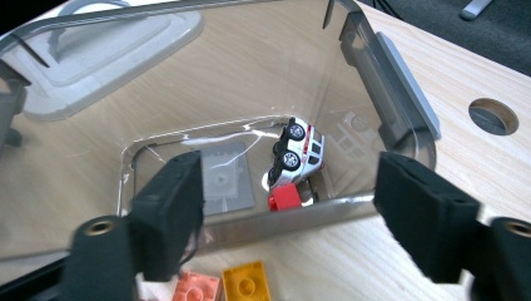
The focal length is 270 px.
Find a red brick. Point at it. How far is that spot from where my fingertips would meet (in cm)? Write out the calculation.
Where the fingertips would meet: at (286, 166), depth ≈ 11.2 cm
Red brick: at (284, 198), depth ≈ 21.7 cm
Ahead = object depth − fingertip depth = 21.7 − 11.2 = 10.5 cm
Right of the fingertips ≈ 0.7 cm
Down from the fingertips ≈ 3.2 cm
Distance = √(ahead² + right² + down²) = √(10.5² + 0.7² + 3.2²) = 11.0 cm
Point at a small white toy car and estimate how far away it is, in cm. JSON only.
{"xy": [298, 153], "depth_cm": 22.8}
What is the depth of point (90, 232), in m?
0.063
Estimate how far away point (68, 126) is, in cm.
29.3
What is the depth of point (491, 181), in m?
0.261
